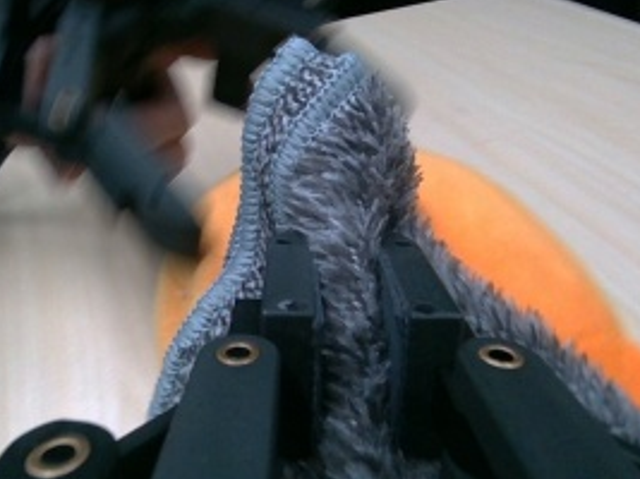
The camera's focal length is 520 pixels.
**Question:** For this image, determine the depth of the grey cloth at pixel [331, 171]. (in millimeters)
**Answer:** 95 mm

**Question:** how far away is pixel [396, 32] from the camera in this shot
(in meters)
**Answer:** 0.517 m

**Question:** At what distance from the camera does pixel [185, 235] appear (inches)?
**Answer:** 4.6 in

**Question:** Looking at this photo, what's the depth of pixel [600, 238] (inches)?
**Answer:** 11.1 in

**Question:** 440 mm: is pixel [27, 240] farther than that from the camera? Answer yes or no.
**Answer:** No

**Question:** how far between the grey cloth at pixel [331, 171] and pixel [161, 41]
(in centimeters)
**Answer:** 12.3 cm

